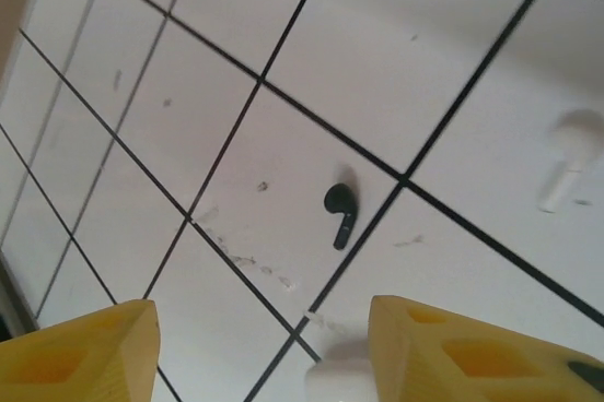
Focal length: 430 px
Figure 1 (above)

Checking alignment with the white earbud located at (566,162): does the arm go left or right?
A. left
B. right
B.
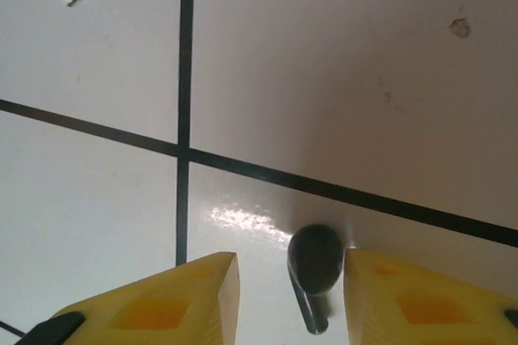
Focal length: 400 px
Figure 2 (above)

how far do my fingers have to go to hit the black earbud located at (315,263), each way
6 millimetres to the right / 1 millimetre up / 1 millimetre forward
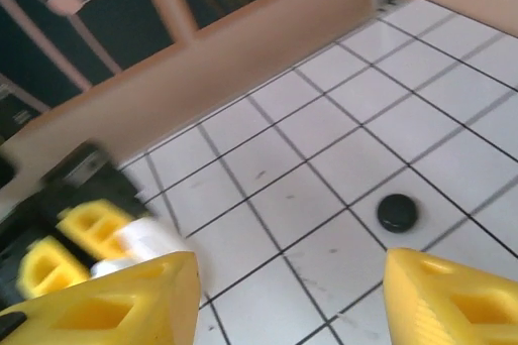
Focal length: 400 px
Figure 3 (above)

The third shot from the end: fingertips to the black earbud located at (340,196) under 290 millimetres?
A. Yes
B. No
A.
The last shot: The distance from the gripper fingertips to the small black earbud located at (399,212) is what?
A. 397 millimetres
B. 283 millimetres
A.
